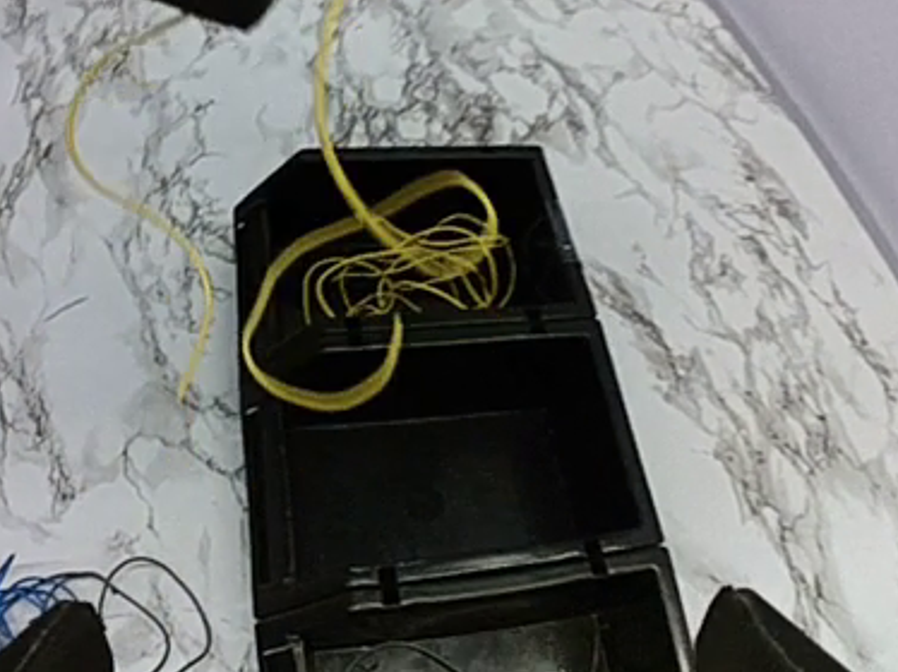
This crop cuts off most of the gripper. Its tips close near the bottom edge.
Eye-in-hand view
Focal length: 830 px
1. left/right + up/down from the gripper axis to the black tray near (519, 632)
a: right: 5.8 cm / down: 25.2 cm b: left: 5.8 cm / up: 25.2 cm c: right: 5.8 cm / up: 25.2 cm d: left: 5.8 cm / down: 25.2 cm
a
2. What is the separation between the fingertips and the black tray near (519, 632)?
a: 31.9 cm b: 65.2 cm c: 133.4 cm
a
